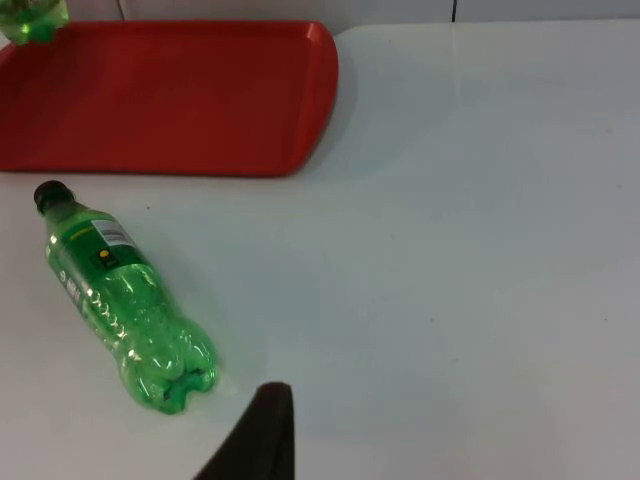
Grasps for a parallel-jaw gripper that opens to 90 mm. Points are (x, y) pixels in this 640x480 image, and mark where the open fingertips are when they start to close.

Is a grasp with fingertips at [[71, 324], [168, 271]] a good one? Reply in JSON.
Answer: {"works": true}

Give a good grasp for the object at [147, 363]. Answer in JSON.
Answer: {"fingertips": [[57, 307], [155, 251]]}

